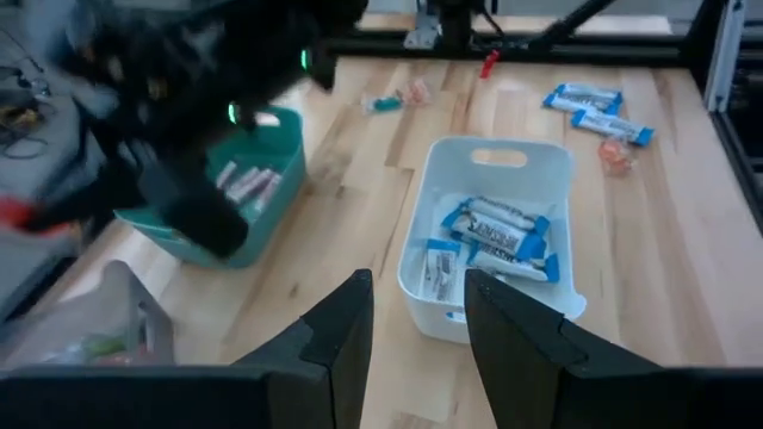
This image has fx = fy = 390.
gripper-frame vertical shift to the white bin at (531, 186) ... 5 cm down.
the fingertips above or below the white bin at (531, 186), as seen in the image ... Below.
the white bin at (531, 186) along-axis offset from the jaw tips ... 31 cm.
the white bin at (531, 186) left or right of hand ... Right.
